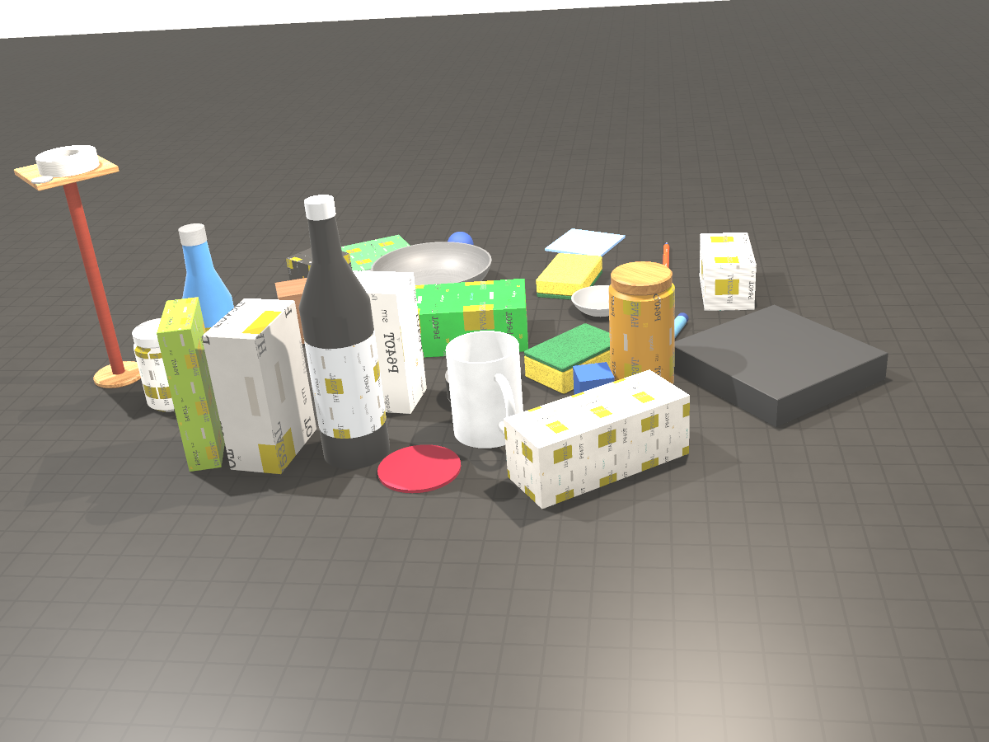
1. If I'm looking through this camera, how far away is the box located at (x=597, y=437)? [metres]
1.10
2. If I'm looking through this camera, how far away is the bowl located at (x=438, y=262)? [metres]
1.69
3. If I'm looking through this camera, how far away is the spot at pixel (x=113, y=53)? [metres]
3.68
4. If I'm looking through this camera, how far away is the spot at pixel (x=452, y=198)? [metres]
2.02
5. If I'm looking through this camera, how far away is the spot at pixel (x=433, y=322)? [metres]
1.41
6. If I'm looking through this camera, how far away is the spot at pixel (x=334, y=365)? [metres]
1.14
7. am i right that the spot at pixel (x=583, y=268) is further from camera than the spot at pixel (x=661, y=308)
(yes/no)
yes
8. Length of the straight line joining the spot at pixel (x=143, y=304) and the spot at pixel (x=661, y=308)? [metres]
0.85
